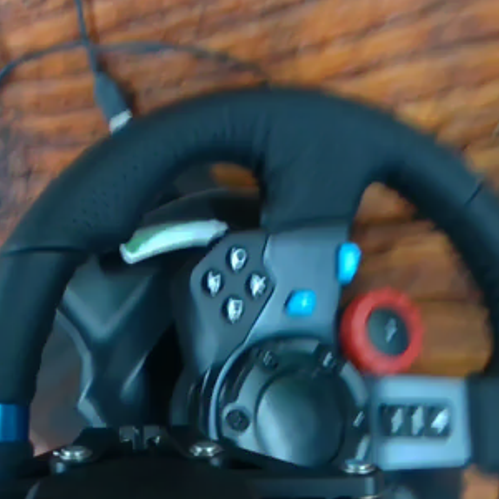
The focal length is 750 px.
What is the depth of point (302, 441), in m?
0.312
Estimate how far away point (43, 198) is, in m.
0.281
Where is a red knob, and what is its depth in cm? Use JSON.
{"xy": [380, 329], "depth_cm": 32.2}
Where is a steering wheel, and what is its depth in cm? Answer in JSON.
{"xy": [322, 146], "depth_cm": 31.0}
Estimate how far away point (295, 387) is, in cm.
31.2
